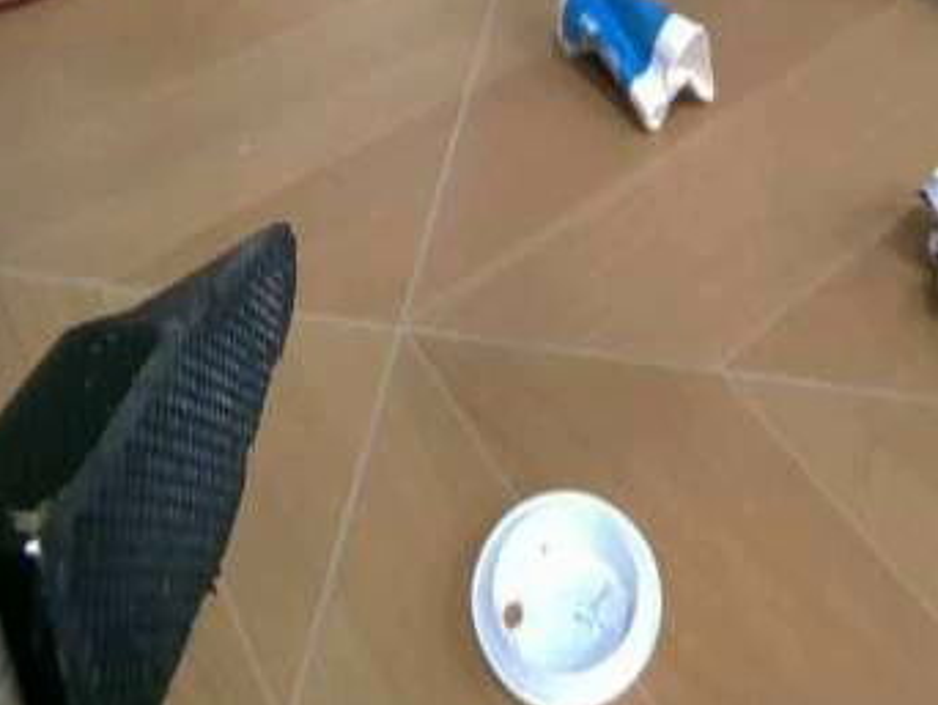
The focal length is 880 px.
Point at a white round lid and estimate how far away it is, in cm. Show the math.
Pixel: (569, 588)
Opposite edges: (473, 603), (662, 603)
Apparent size = 662 - 473 = 189 px
Real size ≈ 9.6 cm
Distance from the camera = focal length × real size / apparent size = 880 × 9.6 / 189 = 44.7 cm
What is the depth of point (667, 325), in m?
0.57
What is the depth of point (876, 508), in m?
0.50
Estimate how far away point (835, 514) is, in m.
0.49
